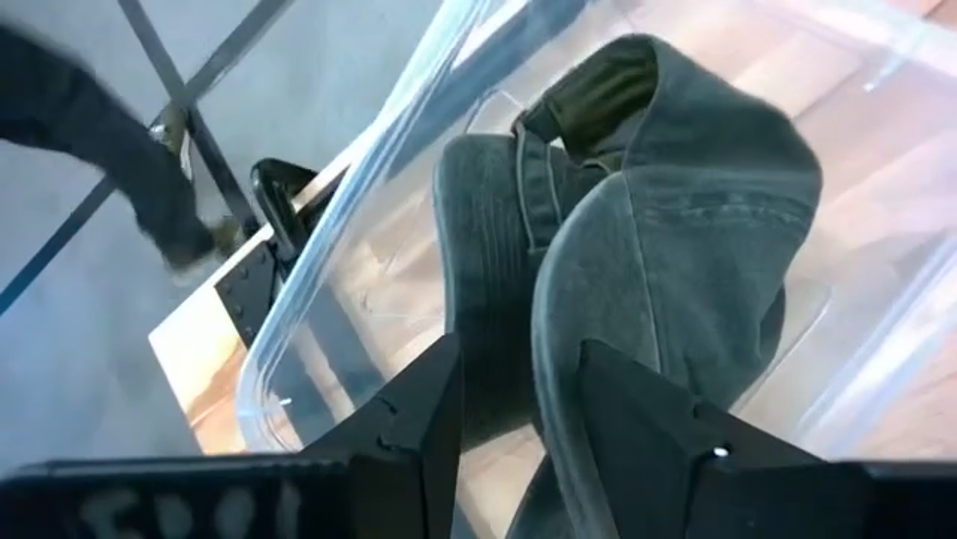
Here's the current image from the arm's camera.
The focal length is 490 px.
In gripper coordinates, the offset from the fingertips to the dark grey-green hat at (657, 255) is four centimetres to the right, one centimetre up and five centimetres forward.
